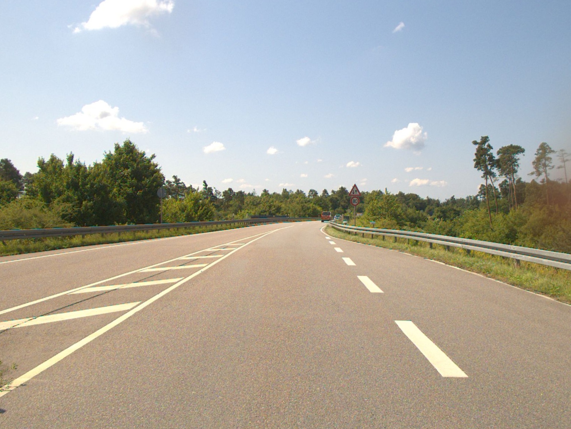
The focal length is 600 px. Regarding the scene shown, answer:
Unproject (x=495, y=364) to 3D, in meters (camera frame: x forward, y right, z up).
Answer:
(6.17, 2.18, -1.48)

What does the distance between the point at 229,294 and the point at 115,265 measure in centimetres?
662

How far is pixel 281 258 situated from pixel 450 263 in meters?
5.41

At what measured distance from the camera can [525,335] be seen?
7.63 m

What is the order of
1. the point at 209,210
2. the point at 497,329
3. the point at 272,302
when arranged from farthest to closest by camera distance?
the point at 209,210 → the point at 272,302 → the point at 497,329

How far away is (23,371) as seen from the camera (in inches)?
231

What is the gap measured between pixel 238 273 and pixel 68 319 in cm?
675

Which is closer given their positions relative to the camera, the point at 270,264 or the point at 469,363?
the point at 469,363

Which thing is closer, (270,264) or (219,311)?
(219,311)

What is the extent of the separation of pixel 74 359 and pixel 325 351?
263 cm

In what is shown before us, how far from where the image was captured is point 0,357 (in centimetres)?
625

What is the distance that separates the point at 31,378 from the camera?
18.2ft

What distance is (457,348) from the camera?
6799 millimetres

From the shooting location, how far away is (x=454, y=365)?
6104mm

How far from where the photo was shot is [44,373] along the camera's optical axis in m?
5.72

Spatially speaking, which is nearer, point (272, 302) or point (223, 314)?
point (223, 314)

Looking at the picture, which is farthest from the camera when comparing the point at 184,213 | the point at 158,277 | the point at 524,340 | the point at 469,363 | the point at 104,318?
the point at 184,213

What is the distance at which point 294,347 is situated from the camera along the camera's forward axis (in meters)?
6.82

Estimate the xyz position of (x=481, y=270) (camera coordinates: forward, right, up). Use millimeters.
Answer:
(16176, 5327, -1443)

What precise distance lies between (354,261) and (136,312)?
10677mm

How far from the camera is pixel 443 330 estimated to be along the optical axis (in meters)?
7.89

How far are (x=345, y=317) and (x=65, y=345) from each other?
3866mm

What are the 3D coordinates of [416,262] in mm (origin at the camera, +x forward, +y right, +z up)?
(18824, 4131, -1448)
